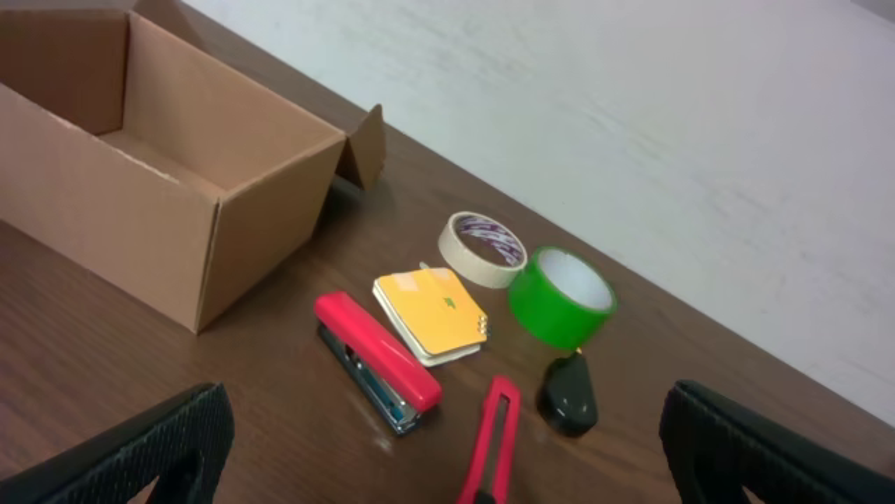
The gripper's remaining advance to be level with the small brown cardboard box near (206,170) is 29.9 centimeters.
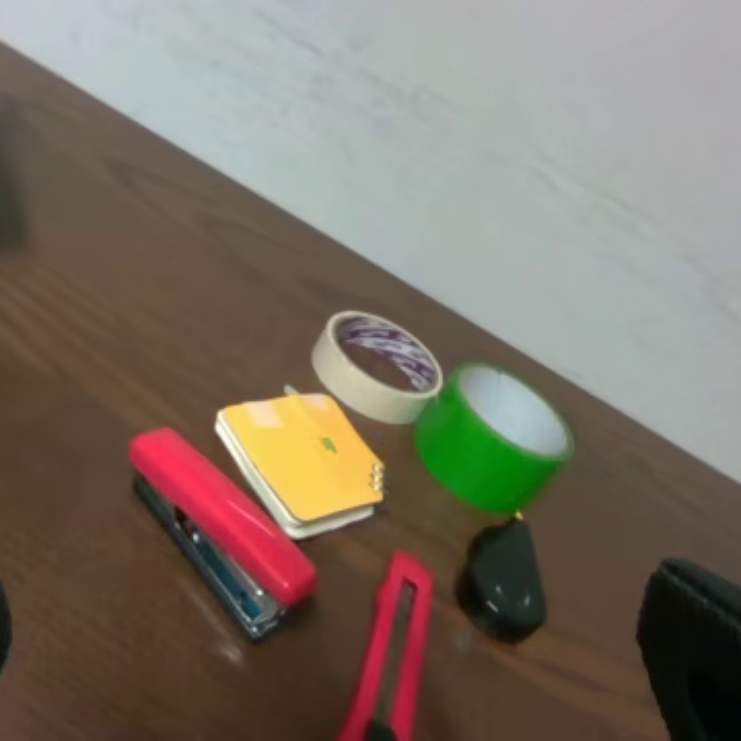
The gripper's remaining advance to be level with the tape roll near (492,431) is 26.4 centimeters.
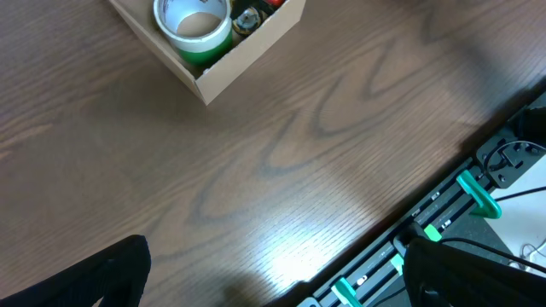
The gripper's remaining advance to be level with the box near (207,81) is 25.5 centimeters.
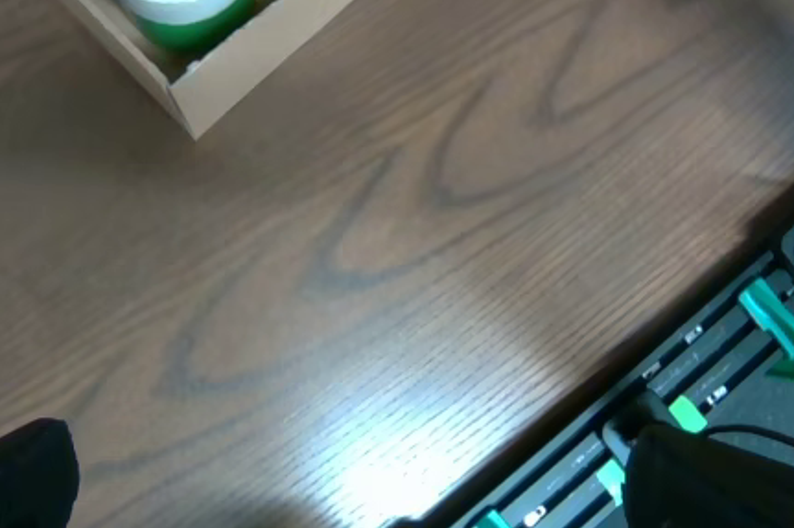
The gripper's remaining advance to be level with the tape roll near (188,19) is 28.8 centimeters.
